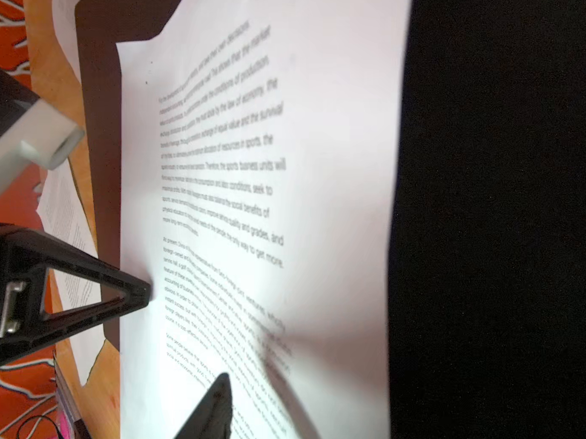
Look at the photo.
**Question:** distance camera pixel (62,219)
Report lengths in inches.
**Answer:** ~16.3 in.

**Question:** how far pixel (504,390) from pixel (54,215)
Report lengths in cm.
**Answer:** ~57.7 cm.

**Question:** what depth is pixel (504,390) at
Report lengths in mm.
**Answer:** ~70 mm.

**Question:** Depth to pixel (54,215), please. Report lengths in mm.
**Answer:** ~457 mm.

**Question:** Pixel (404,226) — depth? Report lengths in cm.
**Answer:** ~8.2 cm.

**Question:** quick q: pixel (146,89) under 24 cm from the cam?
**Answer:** Yes.

